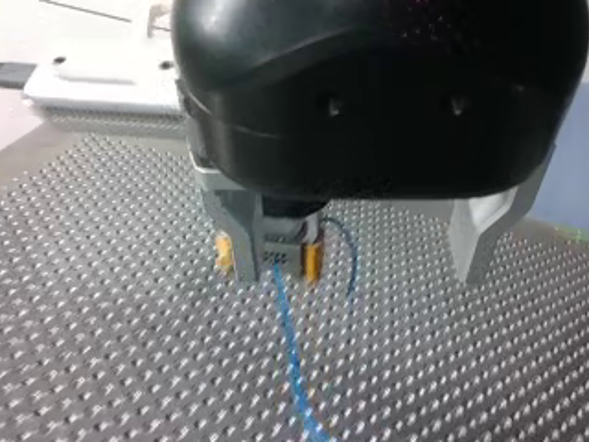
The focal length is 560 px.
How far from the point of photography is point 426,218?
28.62 inches

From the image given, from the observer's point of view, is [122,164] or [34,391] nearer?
[34,391]

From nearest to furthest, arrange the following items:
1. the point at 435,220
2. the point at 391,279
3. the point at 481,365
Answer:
the point at 481,365
the point at 391,279
the point at 435,220

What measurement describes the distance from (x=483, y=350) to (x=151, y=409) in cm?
30.1

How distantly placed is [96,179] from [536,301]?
510 mm

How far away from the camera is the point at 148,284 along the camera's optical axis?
0.503 m

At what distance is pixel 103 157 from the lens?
0.699 m

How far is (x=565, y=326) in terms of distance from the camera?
1.871ft

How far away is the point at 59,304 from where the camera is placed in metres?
0.461

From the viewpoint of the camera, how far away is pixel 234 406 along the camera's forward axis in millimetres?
404

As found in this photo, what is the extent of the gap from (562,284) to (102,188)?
539 mm

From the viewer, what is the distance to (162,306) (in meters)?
0.480

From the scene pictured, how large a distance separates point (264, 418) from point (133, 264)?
0.205 meters

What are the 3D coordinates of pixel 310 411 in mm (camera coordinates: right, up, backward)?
(12, -141, -410)

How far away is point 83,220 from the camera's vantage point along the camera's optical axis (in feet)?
1.873

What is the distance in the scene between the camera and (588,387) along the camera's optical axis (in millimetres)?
494

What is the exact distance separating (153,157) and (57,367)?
372mm

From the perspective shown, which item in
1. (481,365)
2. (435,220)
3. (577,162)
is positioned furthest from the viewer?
(577,162)

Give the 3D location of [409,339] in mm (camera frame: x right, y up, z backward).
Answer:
(105, -109, -504)

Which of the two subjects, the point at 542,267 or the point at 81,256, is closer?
the point at 81,256

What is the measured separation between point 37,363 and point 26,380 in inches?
0.65

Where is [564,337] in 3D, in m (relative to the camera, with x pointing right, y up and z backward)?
(0.272, -0.118, -0.553)

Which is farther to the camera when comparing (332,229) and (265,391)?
(332,229)
